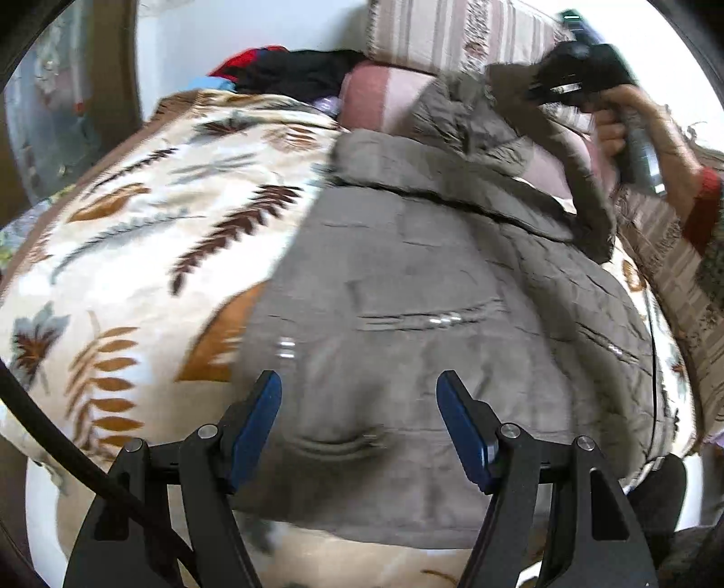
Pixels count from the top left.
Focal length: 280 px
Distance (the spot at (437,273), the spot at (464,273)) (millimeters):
31
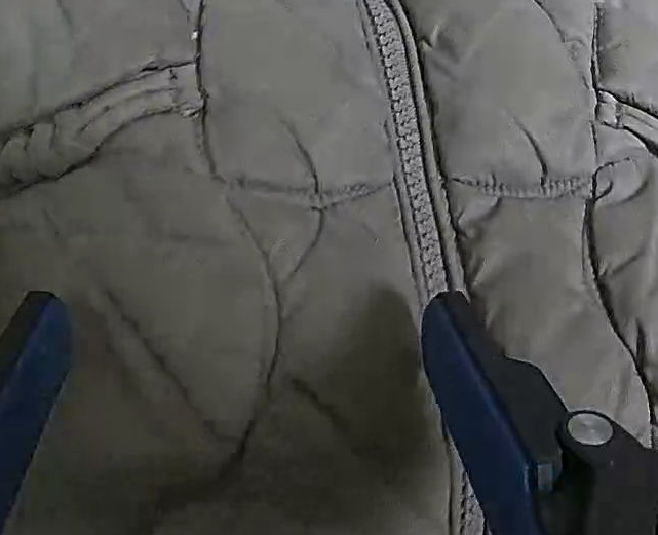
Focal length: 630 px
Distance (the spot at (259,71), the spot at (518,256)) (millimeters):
81
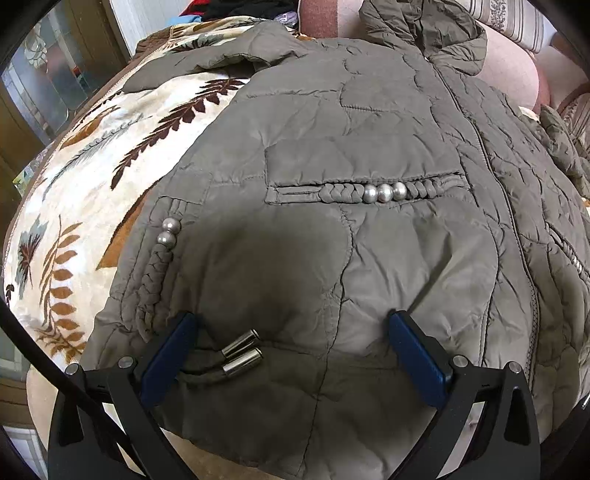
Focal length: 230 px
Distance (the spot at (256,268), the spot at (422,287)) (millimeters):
84
